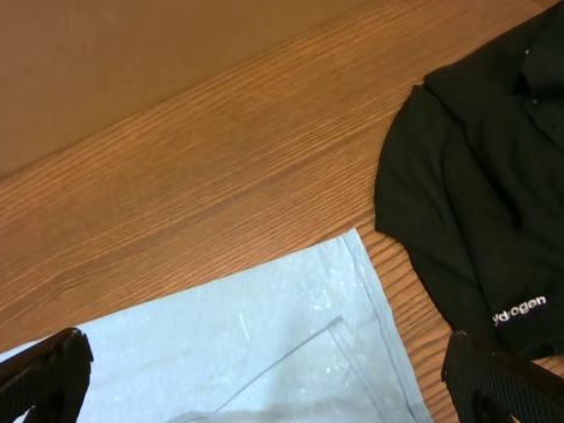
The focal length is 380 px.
The spot at (554, 38) sits deeper in the scene than the spot at (150, 382), by 7.6 centimetres.
The spot at (92, 60) appears at a camera distance of 38.1 centimetres.
The camera's distance to the spot at (105, 85) is greater than its distance to the spot at (537, 255) by 8.1 centimetres.
In camera coordinates, the spot at (152, 279) has a depth of 37.0 centimetres.
The depth at the spot at (274, 121) is 44.1 centimetres.
The vector from the spot at (274, 121) to the spot at (92, 60) has a length of 20.2 centimetres.
